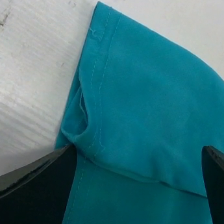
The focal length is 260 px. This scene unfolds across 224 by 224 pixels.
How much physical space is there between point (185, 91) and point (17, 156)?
0.123 metres

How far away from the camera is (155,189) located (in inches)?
7.27

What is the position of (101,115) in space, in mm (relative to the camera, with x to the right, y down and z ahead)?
(-6, 2, 172)

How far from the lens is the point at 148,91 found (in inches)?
7.30

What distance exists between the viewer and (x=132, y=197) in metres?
0.178

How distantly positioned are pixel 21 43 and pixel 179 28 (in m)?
0.127

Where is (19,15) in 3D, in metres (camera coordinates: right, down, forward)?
(-0.056, -0.059, 0.166)

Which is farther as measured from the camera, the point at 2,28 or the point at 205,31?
the point at 205,31

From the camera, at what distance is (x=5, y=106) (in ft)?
0.517

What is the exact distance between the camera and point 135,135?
179mm

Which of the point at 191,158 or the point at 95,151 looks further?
the point at 191,158

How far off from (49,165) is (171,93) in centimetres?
11.0

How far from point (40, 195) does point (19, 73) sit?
0.279 feet

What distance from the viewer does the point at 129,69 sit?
7.22 inches

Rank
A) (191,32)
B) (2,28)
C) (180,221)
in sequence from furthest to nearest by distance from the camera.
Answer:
1. (191,32)
2. (180,221)
3. (2,28)

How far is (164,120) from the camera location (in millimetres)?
186

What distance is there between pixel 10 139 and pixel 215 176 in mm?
116

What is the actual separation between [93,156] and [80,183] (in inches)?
0.73

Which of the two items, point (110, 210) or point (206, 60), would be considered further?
point (206, 60)

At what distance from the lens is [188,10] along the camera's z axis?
22.3 centimetres

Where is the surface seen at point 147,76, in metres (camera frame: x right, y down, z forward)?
(0.026, -0.026, 0.186)

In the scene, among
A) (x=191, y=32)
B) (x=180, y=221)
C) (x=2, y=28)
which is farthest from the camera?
(x=191, y=32)

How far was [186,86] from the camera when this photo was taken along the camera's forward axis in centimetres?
19.1
